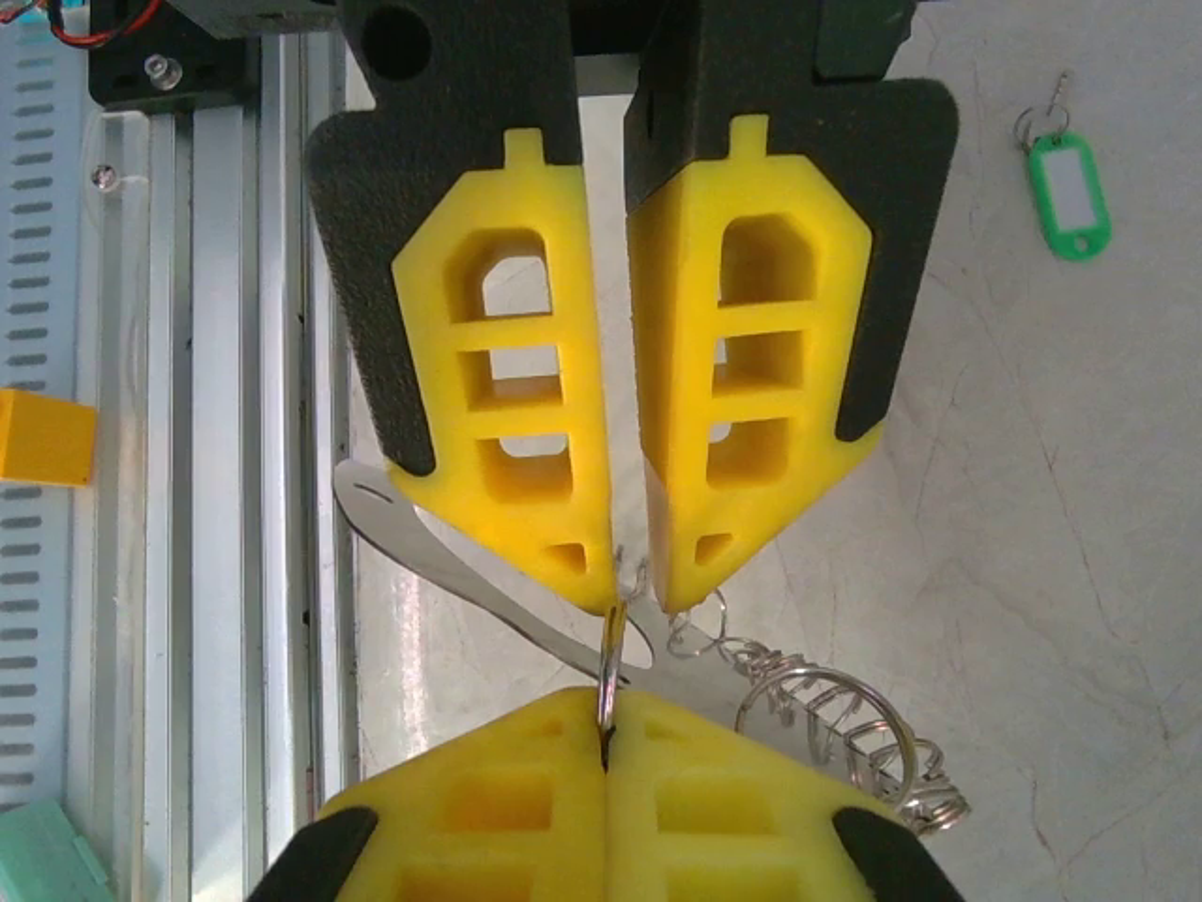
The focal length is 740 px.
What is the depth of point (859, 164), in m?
0.07
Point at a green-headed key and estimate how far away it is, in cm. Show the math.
Location: (1067, 188)
Opposite edges: (1043, 107), (1087, 261)
Apparent size = sqrt((1087 - 1043)^2 + (261 - 107)^2) = 160 px
Actual size: about 6.1 cm
Depth = focal length * actual size / apparent size = 740 * 6.1 / 160 = 28.2 cm
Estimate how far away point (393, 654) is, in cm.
27.2
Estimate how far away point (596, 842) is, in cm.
6.0
